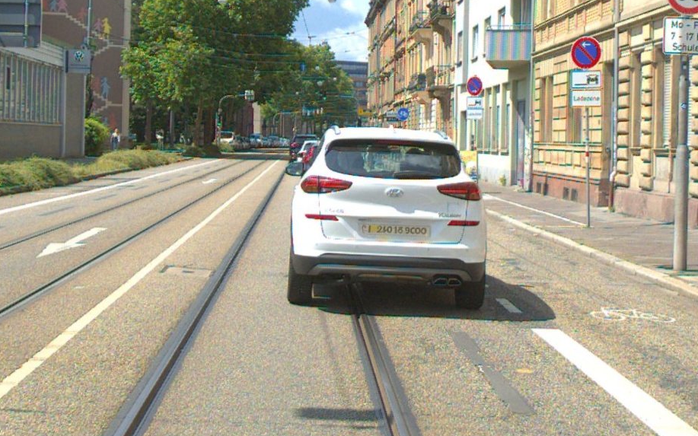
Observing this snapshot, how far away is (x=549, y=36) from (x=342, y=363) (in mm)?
29201

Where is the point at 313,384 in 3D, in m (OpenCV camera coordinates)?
(-0.23, 1.01, 7.94)

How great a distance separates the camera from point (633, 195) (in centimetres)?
2684

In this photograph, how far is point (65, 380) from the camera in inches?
304

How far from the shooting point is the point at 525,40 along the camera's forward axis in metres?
38.8

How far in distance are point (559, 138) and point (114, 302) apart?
2525cm

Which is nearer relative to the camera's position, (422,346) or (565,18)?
(422,346)

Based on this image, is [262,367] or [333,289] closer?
[262,367]

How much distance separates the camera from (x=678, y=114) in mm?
24407

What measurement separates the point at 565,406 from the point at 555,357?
1.66m

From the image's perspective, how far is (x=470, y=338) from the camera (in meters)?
10.0

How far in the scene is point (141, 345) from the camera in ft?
30.4

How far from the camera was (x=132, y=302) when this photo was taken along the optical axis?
11.4m

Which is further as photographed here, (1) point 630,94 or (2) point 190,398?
(1) point 630,94

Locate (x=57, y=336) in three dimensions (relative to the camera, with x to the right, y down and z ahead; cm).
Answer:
(-222, 86, 942)

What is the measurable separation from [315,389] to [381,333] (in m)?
2.59

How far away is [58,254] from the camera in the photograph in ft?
51.8

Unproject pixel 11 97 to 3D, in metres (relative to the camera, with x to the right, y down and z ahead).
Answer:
(-14.77, -5.03, 53.69)

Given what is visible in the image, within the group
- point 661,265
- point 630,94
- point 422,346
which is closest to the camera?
point 422,346

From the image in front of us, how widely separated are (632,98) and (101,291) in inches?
699

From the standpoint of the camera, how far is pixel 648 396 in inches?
312

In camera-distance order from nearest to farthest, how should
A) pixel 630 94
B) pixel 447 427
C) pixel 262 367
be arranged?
pixel 447 427, pixel 262 367, pixel 630 94

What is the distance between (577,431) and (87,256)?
9.96m
